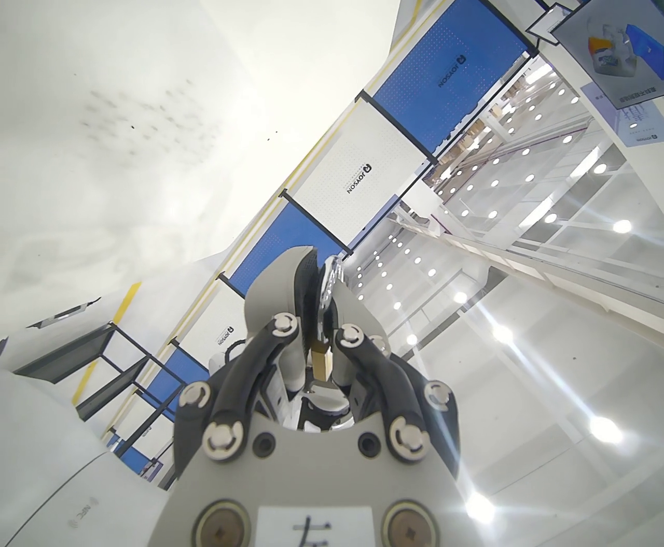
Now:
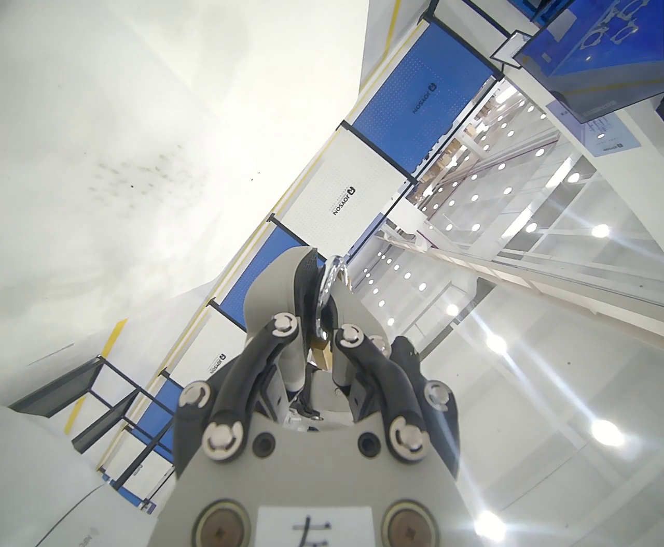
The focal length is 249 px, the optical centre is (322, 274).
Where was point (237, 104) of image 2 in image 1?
[258, 37]
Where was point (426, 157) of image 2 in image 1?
[448, 137]
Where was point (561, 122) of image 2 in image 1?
[595, 107]
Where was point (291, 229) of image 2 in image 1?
[303, 206]
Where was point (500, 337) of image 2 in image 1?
[507, 328]
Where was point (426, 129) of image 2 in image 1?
[451, 105]
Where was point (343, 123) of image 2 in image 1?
[363, 94]
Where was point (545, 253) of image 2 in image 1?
[563, 245]
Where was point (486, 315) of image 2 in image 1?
[494, 305]
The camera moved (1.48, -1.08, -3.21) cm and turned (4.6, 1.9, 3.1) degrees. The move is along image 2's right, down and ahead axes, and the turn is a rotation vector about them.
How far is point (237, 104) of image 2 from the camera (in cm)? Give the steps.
Match in image 1: (258, 37)
Lens distortion: too large to triangulate
Depth by eye ≈ 25.4 cm
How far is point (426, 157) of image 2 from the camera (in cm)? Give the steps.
Match in image 1: (448, 137)
Lens distortion: small
Corrected for the turn = (448, 137) rotated by (-4.6, -1.9, -3.1) degrees = (426, 158)
Parallax in y = 158 − 157 = 1 px, too small to triangulate
Depth by eye ≈ 284.0 cm
